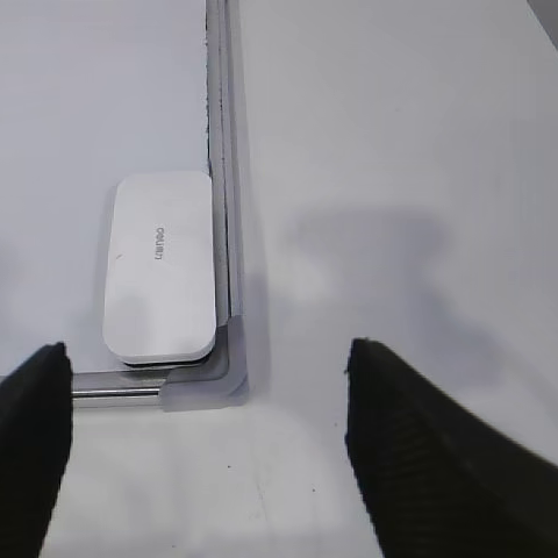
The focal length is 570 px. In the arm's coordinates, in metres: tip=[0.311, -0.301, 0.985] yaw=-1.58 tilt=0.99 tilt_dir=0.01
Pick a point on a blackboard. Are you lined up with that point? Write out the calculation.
Blackboard: pixel (12, 138)
Spot straight below the gripper: (208, 518)
Gap right in the image ≈ -0.149 m
Gap up in the image ≈ 0.276 m
Image right, in the arm's axes = (cos(yaw), sin(yaw)) = (cos(-1.58), sin(-1.58)) = (-0.009, -1.000)
Image up, in the arm's axes = (-sin(yaw), cos(yaw)) = (1.000, -0.009)
Move = gap right · image right + gap up · image up = -0.149 · (-0.009, -1.000) + 0.276 · (1.000, -0.009) = (0.277, 0.147) m
New position = tip + move = (0.311, -0.301) + (0.277, 0.147) = (0.588, -0.154) m
Length of the move = √(0.277² + 0.147²) = 0.314 m
Lined up (within 0.02 m)? 0.314 ≥ 0.02, so no
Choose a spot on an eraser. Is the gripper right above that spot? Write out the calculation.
Eraser: pixel (161, 265)
Spot straight below the gripper: (208, 518)
Gap right in the image ≈ -0.025 m
Gap up in the image ≈ 0.126 m
Image right, in the arm's axes = (cos(yaw), sin(yaw)) = (cos(-1.58), sin(-1.58)) = (-0.009, -1.000)
Image up, in the arm's axes = (-sin(yaw), cos(yaw)) = (1.000, -0.009)
Move = gap right · image right + gap up · image up = -0.025 · (-0.009, -1.000) + 0.126 · (1.000, -0.009) = (0.126, 0.024) m
New position = tip + move = (0.311, -0.301) + (0.126, 0.024) = (0.437, -0.277) m
Length of the move = √(0.126² + 0.024²) = 0.128 m
Lined up (within 0.02 m)? 0.128 ≥ 0.02, so no
